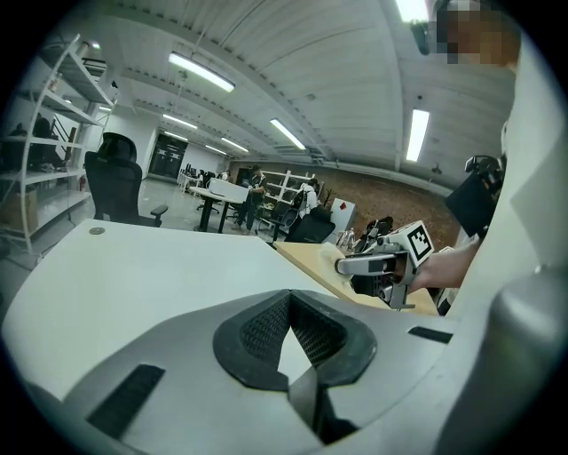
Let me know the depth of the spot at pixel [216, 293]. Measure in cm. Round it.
27 centimeters
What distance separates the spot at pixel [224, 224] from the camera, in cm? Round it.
306 centimeters
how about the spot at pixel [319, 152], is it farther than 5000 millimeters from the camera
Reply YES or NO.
NO
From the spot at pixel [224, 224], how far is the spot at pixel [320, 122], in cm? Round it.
320 centimeters
